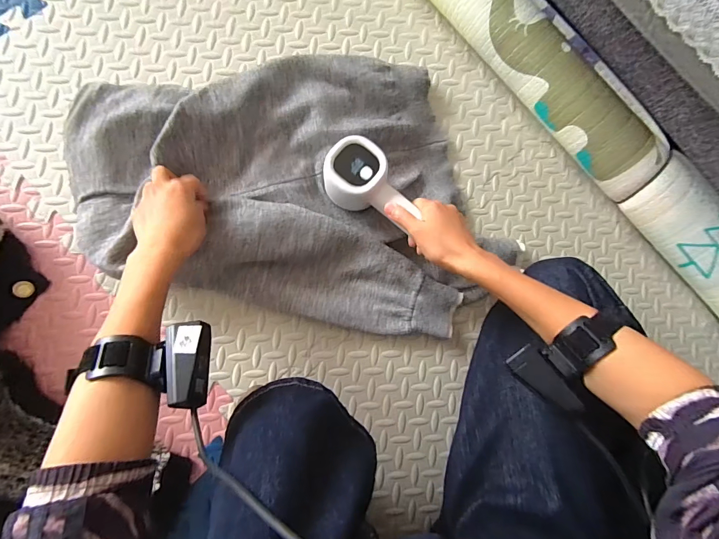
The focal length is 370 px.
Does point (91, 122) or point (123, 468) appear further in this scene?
point (91, 122)

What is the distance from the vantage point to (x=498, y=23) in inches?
19.66

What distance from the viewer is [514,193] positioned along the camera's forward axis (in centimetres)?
56.0

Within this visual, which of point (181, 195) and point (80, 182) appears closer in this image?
point (181, 195)

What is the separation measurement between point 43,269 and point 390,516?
53.5 centimetres

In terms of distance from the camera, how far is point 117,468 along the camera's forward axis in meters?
0.26

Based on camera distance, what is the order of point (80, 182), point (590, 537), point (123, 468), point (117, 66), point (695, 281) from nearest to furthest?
1. point (123, 468)
2. point (590, 537)
3. point (80, 182)
4. point (117, 66)
5. point (695, 281)

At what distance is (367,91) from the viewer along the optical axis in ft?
1.62

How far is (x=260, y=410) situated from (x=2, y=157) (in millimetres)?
460

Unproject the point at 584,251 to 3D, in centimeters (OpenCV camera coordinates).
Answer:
(33.8, -2.7, 56.3)

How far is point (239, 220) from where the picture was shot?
0.45m

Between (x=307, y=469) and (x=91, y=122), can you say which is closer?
(x=307, y=469)

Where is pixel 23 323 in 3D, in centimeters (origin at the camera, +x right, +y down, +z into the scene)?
(-40.0, 6.5, 44.6)

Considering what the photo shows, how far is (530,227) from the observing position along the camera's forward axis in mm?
557

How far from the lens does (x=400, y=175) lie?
20.66 inches

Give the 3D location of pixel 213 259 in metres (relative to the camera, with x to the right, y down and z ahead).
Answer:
(-0.171, -0.012, 0.438)

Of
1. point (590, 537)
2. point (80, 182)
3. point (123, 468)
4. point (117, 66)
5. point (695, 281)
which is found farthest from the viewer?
point (695, 281)

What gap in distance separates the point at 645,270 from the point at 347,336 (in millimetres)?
471

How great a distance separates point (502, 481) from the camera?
1.352 feet

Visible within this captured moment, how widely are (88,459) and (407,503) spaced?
39.3 cm

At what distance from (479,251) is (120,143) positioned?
0.44m

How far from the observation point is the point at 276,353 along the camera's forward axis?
1.610 ft

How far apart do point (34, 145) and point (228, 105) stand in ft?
0.84
